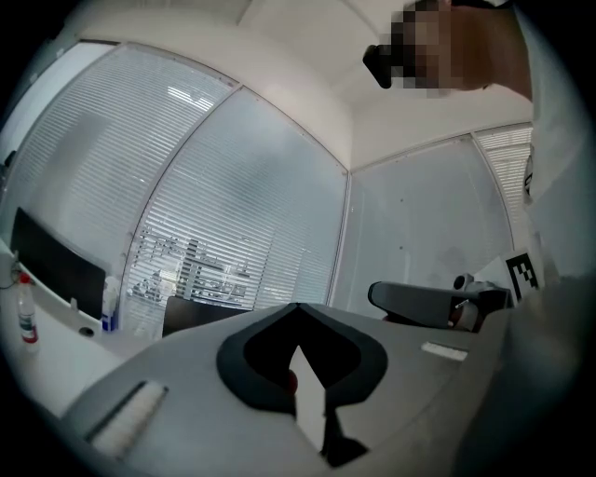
Q: Camera distance of the spot at pixel 262,166?
A) 29in B) 20in
A: A) 29in
Q: What depth would a depth sensor at the camera report for the spot at pixel 277,241?
A) 30in B) 62in C) 15in
A: A) 30in
Q: What depth would a depth sensor at the camera report for the spot at pixel 223,206?
A) 50in B) 11in C) 5in D) 24in
A: D) 24in
Q: At what distance from the camera does the spot at pixel 286,264 appear?
A) 68in B) 32in C) 148in D) 15in
A: B) 32in
Q: Next, the distance between the spot at pixel 426,240 and the spot at pixel 264,220.
A) 16in B) 24in C) 37in D) 10in
A: C) 37in
Q: Farther one, the spot at pixel 198,189 or the spot at pixel 264,220?
A) the spot at pixel 264,220 B) the spot at pixel 198,189
A: A) the spot at pixel 264,220
Q: Does the spot at pixel 426,240 lie beyond 10in of the camera?
A) No B) Yes
A: B) Yes
Q: Give the 3D distance separating the spot at pixel 223,206 and the spot at pixel 262,166.
A) 13in B) 22in
A: A) 13in
